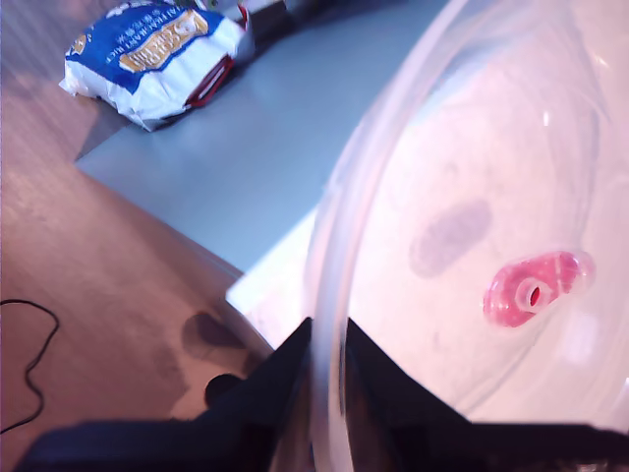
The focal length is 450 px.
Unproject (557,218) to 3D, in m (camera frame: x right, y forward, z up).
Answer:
(0.106, 0.201, 0.008)

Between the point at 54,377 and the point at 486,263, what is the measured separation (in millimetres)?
1130

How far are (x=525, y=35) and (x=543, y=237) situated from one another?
8.8 cm

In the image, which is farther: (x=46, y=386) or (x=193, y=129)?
(x=46, y=386)

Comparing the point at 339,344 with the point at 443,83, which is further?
the point at 443,83

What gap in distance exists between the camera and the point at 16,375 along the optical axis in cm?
99.2

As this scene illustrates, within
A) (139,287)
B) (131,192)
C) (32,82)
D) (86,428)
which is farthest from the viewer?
(139,287)

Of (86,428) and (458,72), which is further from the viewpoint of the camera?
(458,72)

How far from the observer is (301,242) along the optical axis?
0.217 metres

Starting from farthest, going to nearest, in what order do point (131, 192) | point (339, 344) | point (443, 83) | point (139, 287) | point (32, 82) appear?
1. point (139, 287)
2. point (32, 82)
3. point (131, 192)
4. point (443, 83)
5. point (339, 344)

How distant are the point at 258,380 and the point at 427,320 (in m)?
0.106

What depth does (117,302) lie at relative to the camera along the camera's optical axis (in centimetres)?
108.0

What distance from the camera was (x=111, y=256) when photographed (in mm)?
1051

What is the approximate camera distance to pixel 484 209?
191mm

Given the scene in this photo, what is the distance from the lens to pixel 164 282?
3.724 feet

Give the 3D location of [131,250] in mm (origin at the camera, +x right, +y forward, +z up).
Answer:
(-452, 1073, -33)

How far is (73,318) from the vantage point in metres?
1.034

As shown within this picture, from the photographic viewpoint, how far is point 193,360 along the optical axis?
4.002 feet

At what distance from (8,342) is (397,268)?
42.69 inches

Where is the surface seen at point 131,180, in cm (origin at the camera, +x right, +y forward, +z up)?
(-25.0, 59.3, 7.4)

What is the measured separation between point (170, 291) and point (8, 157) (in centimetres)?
45.8

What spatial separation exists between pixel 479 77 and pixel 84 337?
1107mm

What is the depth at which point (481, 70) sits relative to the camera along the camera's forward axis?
0.625 ft
